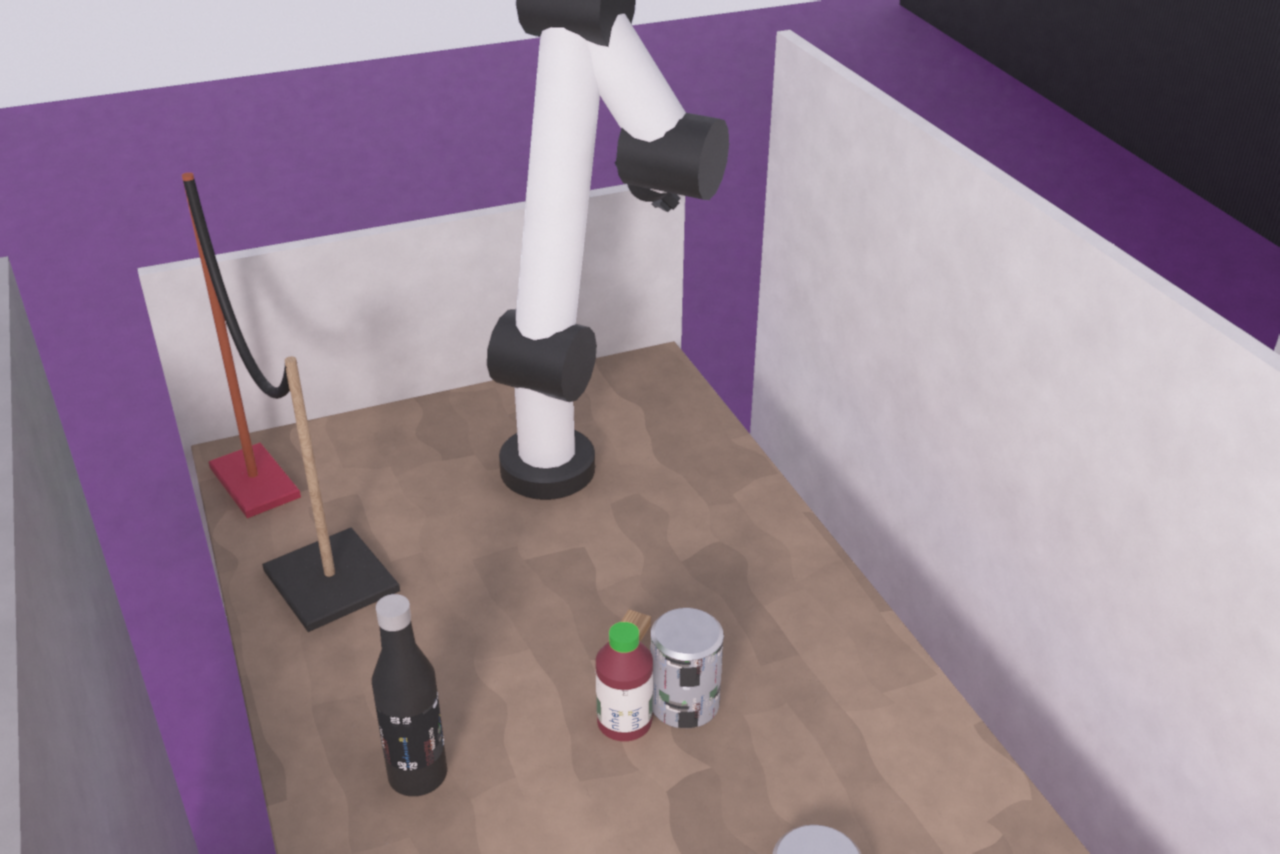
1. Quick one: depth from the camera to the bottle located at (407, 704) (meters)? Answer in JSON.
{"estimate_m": 1.20}
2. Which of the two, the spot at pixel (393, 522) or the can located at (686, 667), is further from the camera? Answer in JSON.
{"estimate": "spot at pixel (393, 522)"}
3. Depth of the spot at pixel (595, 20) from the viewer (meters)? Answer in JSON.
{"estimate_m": 1.39}
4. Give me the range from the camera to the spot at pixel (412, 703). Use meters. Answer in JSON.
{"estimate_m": 1.20}
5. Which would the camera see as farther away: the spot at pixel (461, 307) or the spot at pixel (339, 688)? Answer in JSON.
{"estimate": "spot at pixel (461, 307)"}
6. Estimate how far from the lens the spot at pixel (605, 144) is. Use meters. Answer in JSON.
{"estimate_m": 4.72}
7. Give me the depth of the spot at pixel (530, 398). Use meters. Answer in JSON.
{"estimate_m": 1.59}
